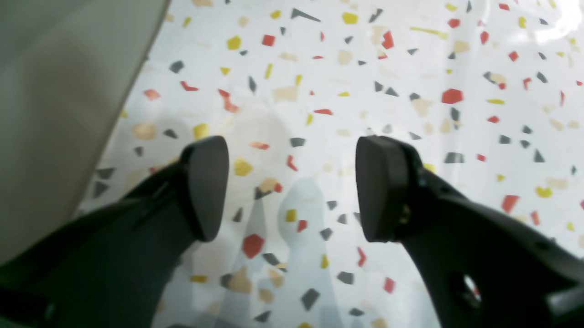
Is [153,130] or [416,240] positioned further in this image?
[153,130]

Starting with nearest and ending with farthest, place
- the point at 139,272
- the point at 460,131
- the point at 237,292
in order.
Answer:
the point at 139,272
the point at 237,292
the point at 460,131

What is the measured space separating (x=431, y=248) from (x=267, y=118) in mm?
133

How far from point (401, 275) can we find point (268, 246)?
8.6 cm

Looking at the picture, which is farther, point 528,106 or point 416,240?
point 528,106

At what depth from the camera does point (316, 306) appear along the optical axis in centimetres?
15.1

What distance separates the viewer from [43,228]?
0.525 feet

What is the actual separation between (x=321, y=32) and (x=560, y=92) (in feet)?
0.608

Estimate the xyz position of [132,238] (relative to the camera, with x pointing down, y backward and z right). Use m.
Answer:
(0.018, -0.062, -0.042)

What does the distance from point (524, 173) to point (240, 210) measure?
0.642 ft

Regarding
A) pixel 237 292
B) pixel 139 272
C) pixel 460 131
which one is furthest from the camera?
pixel 460 131

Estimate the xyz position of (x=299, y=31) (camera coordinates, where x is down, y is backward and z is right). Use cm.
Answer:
(-10.5, -19.2, 0.3)

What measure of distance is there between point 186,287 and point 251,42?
0.577 feet

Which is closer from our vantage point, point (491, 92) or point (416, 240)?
point (416, 240)

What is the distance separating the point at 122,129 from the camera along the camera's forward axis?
161 mm

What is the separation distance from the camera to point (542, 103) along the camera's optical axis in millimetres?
180

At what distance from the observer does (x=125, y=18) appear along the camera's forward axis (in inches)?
7.44

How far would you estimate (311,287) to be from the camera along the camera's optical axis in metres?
0.154

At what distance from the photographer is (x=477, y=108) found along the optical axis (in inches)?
7.03

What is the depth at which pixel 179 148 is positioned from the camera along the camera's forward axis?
16.8cm

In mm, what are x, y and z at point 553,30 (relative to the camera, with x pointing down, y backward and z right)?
(-109, -192, 205)

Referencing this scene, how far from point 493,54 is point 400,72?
0.246 ft

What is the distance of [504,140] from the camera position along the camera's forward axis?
0.570 feet
